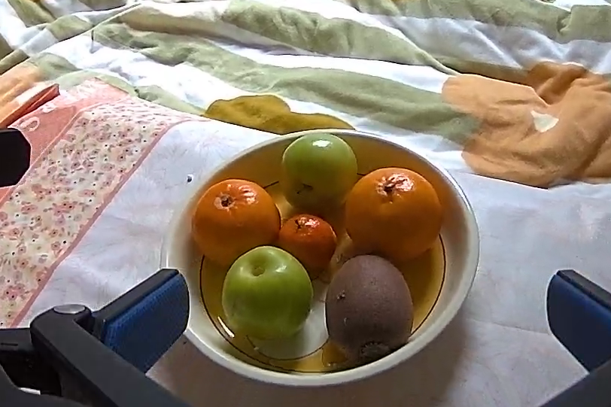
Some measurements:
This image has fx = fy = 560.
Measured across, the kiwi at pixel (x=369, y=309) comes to 4.8 cm.
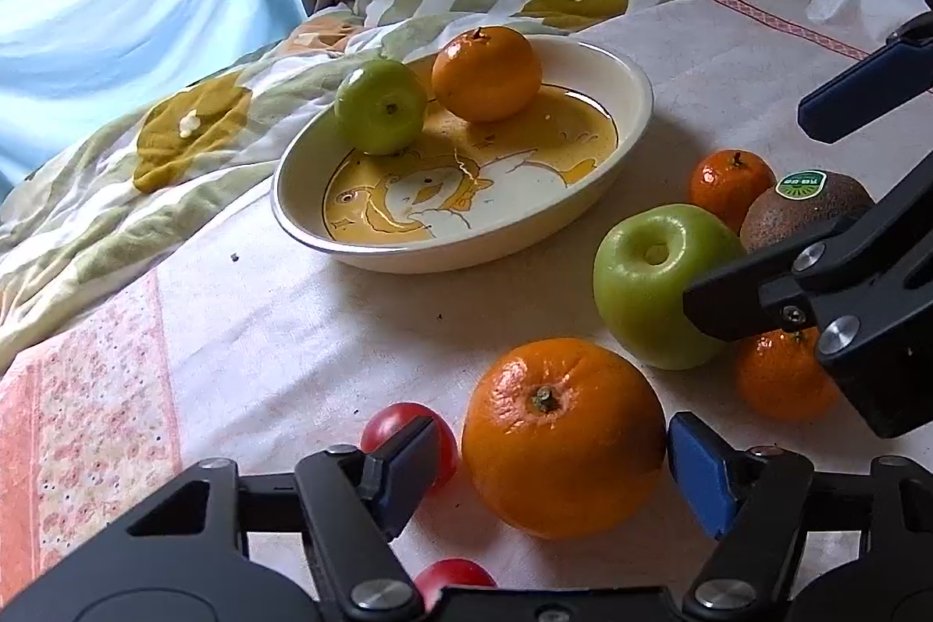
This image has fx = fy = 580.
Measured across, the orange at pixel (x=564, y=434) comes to 4.9 cm.
